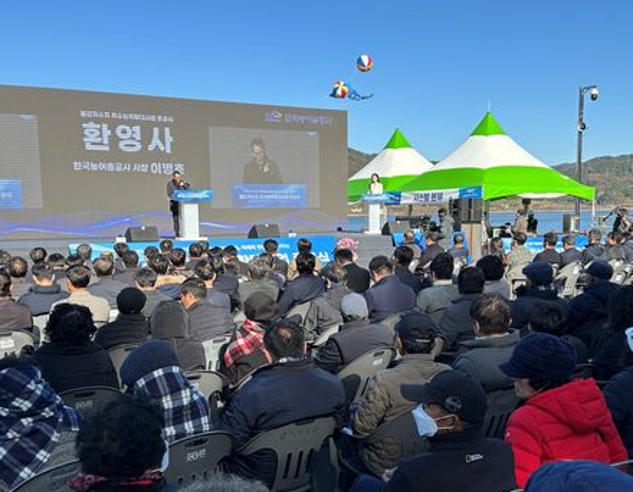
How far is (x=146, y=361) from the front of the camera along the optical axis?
10.3 feet

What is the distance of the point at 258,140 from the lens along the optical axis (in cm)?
1884

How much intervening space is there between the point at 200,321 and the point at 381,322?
1398mm

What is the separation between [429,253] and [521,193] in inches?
221

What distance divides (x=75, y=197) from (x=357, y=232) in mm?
7424

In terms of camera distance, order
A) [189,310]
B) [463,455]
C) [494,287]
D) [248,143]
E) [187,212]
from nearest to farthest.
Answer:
[463,455] → [189,310] → [494,287] → [187,212] → [248,143]

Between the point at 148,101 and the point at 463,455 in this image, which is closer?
the point at 463,455

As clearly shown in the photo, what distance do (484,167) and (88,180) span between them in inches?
384

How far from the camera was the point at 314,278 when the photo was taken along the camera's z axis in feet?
21.5

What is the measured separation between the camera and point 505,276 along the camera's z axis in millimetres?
8572

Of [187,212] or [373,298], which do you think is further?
[187,212]

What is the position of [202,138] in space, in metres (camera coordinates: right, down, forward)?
(-3.07, -2.85, 18.07)

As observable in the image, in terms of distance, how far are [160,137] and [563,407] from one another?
53.7 ft

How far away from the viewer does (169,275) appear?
22.8ft

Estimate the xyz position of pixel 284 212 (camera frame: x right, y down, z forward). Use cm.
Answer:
(-94, -96, 1930)

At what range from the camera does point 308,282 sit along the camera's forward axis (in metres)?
6.50

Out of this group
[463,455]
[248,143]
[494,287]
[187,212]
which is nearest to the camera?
[463,455]

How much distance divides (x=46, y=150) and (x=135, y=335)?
42.9ft

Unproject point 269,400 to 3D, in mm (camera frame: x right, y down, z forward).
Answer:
(-216, 716, 3003)

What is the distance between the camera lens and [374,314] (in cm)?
591

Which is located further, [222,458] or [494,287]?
[494,287]

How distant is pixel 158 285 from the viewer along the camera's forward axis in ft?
21.5

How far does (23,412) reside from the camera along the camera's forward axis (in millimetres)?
2401
